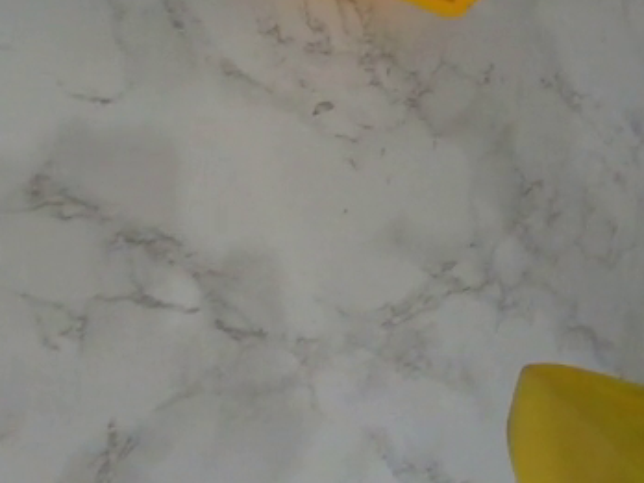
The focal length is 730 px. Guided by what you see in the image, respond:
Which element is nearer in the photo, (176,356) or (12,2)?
(12,2)

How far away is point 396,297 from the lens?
0.382 m

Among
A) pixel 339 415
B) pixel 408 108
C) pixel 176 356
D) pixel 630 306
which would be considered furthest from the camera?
pixel 630 306

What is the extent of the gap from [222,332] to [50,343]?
0.076 m

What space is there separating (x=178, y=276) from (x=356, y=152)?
11.9 cm

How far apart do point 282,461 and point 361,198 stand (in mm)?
126

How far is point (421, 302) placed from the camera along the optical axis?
0.398 metres

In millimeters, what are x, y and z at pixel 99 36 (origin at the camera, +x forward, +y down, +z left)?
(244, -73, 79)

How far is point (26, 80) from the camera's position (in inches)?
8.86

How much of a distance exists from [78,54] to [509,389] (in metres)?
0.343

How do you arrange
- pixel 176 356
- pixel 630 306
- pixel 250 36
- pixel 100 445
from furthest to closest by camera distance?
pixel 630 306 → pixel 250 36 → pixel 176 356 → pixel 100 445

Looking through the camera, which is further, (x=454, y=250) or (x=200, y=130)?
(x=454, y=250)

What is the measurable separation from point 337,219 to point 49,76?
157mm

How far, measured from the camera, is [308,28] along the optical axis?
0.325 m

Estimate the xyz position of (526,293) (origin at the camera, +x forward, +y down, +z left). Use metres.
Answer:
(0.486, 0.032, -0.129)

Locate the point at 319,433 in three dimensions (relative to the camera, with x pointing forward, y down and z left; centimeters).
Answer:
(34.2, 8.7, 0.2)

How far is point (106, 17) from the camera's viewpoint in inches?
9.70

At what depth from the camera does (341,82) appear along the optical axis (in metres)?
0.343

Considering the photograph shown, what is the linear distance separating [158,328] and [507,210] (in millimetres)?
266

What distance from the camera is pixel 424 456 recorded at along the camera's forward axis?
0.406m

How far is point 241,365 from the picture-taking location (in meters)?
0.304

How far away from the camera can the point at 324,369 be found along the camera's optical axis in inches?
13.49

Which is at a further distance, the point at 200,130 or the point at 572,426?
the point at 200,130
